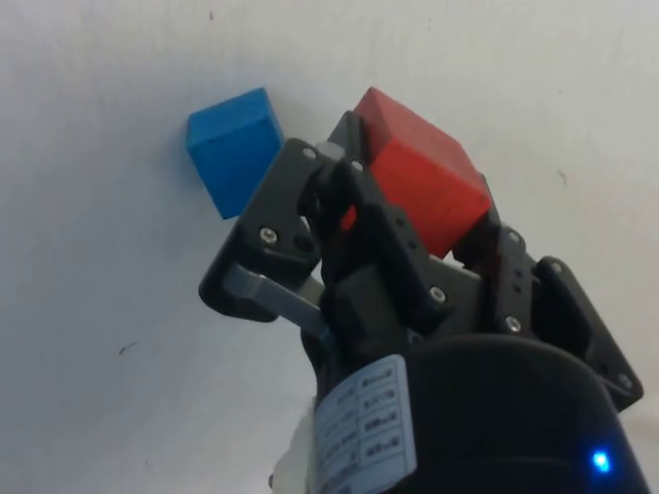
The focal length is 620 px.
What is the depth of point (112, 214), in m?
0.41
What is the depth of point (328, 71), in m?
0.38
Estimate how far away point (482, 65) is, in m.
0.39
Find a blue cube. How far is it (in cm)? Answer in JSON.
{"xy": [234, 136], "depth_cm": 33.8}
